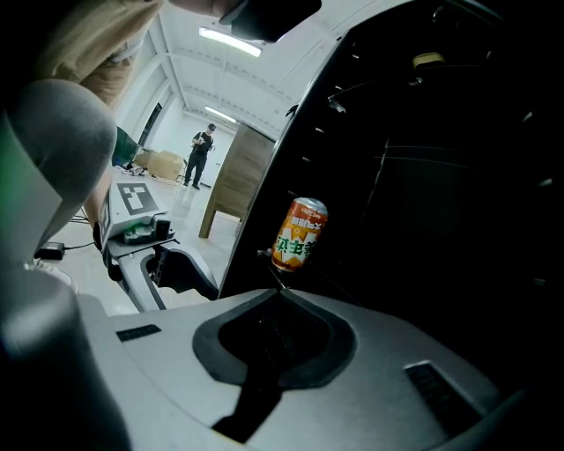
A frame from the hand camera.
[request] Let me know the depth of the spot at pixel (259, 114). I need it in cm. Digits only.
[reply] 363.5
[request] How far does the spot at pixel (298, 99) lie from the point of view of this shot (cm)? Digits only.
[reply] 251.4
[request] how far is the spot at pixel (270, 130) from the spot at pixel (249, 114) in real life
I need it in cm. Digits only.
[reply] 91.3
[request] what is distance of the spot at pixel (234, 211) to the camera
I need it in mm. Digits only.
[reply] 793
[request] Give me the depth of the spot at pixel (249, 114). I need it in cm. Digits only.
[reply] 379.4
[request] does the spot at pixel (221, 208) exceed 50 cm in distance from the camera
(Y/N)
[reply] Y
